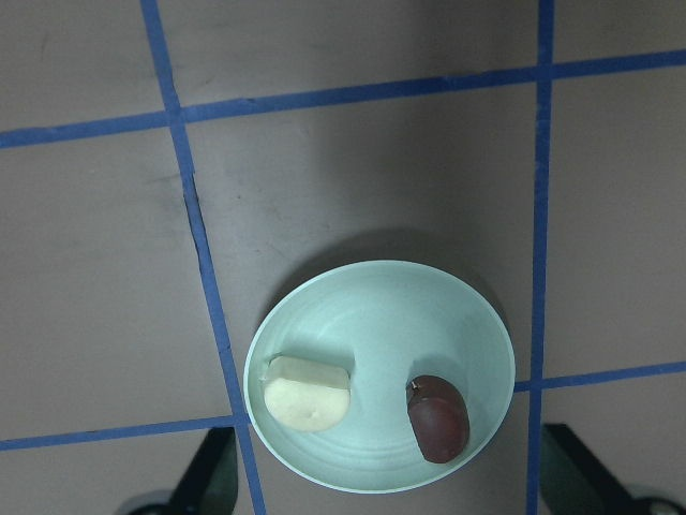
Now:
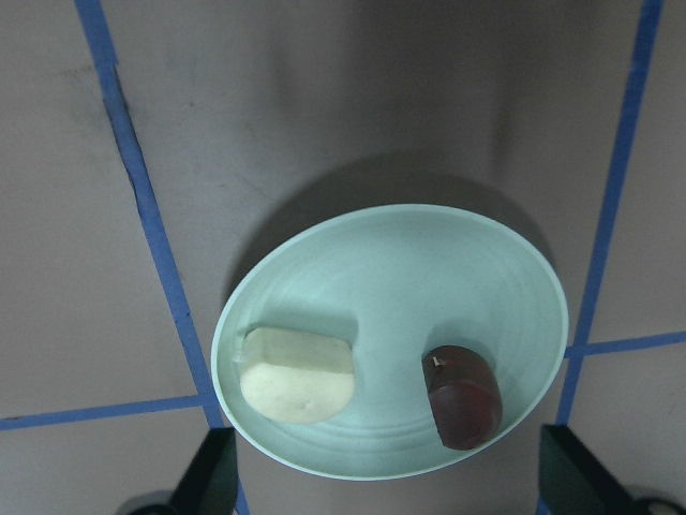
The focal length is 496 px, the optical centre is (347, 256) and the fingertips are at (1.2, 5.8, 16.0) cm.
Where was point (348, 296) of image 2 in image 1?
[347, 333]
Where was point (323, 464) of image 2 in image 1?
[329, 477]
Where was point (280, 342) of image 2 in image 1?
[294, 366]
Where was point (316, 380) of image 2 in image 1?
[320, 393]
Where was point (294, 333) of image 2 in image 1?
[305, 361]
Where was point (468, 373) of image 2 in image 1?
[440, 394]
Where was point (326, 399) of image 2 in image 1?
[327, 409]
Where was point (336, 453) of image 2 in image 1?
[340, 469]
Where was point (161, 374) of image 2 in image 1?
[206, 397]
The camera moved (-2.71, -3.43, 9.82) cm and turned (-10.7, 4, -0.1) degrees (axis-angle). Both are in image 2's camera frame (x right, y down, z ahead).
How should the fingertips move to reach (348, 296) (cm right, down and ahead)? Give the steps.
Same point in image 1: (347, 333)
Lens distortion: small
With the camera's turn undone = (347, 333) rotated by (10.7, -4, 0.1) degrees = (312, 240)
Shift in y = 240 - 296 = -56 px
Pixels from centre = 240 - 256 = -16 px
Depth = (focal length * move down - pixels from centre * move ahead) / shift = (496 * (-3.43) - (-16) * 9.82) / (-56) = (-1701.28 - (-157.12)) / (-56) = -1544.16 / (-56) = 27.6 cm
Right of the camera = (x - centre x) * depth / focal length = (348 - 347) * 27.6 / 496 = 0.1 cm
Down from the camera = (y - centre y) * depth / focal length = (296 - 256) * 27.6 / 496 = 2.2 cm
From the fingertips = (right, down, depth) - fingertips = (0.1, 2.2, 27.6) - (1.2, 5.8, 16.0) = (-1.1, -3.6, 11.6) cm
Between the fingers? no
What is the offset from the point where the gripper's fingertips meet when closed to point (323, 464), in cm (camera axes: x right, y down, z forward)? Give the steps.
Same point in image 1: (329, 477)
Lens distortion: small
With the camera's turn undone = (329, 477) rotated by (10.7, -4, 0.1) degrees = (296, 374)
Shift in y = 374 - 464 = -90 px
Pixels from centre = 374 - 256 = 118 px
Depth = (focal length * move down - pixels from centre * move ahead) / shift = (496 * (-3.43) - 118 * 9.82) / (-90) = (-1701.28 - 1158.76) / (-90) = -2860.04 / (-90) = 31.8 cm
Right of the camera = (x - centre x) * depth / focal length = (323 - 347) * 31.8 / 496 = -1.5 cm
Down from the camera = (y - centre y) * depth / focal length = (464 - 256) * 31.8 / 496 = 13.3 cm
From the fingertips = (right, down, depth) - fingertips = (-1.5, 13.3, 31.8) - (1.2, 5.8, 16.0) = (-2.7, 7.5, 15.8) cm
Between the fingers? no
